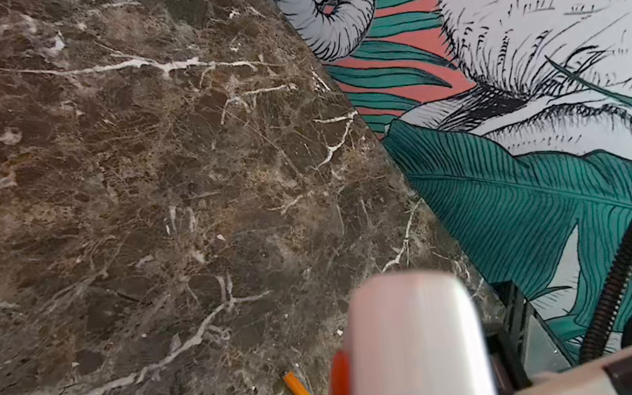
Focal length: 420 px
Operator: What's the depth of the spot at pixel x=385, y=138 in this frame, in cm? Answer in JSON.
Robot: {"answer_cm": 77.6}
Operator: what is distance of the spot at pixel x=298, y=69 to the camera
[cm] Answer in JSON.
Robot: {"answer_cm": 65.0}
Operator: Depth reading at the spot at pixel x=196, y=340, in cm? Answer in JSON.
Robot: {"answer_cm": 36.8}
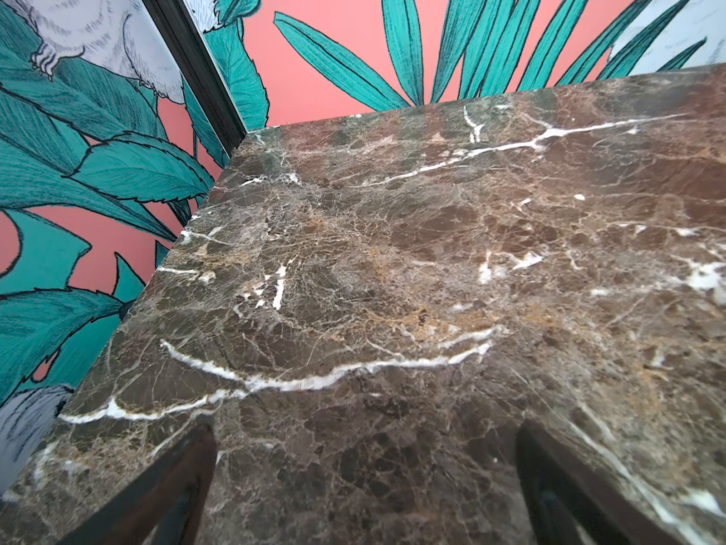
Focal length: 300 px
Operator: What's the depth of the spot at pixel x=27, y=500 in this frame, in cm? Answer in JSON.
Robot: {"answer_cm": 17.8}
Operator: what is distance of the spot at pixel x=705, y=348 to the camera
[cm] Answer in JSON.
Robot: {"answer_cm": 15.3}
Operator: Depth reading at the spot at pixel x=66, y=507, in cm? Answer in JSON.
Robot: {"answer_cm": 17.2}
